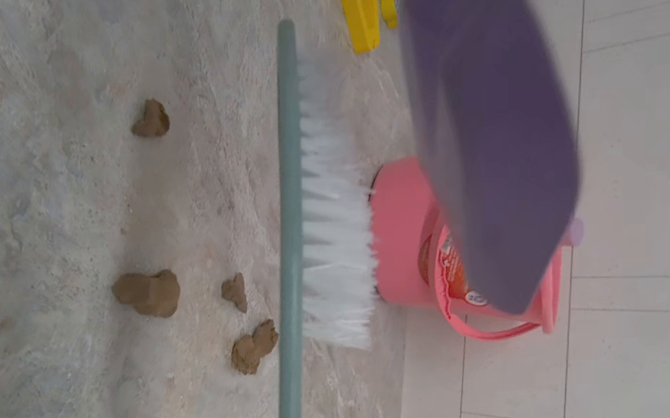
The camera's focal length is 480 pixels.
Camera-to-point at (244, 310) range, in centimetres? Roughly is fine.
approx. 33 cm

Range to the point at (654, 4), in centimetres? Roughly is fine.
approx. 67 cm

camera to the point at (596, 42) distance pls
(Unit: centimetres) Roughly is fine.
approx. 68 cm

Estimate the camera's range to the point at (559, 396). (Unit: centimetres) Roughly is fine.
approx. 59 cm

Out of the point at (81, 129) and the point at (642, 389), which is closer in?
the point at (81, 129)

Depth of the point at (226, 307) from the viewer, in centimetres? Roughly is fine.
approx. 32 cm

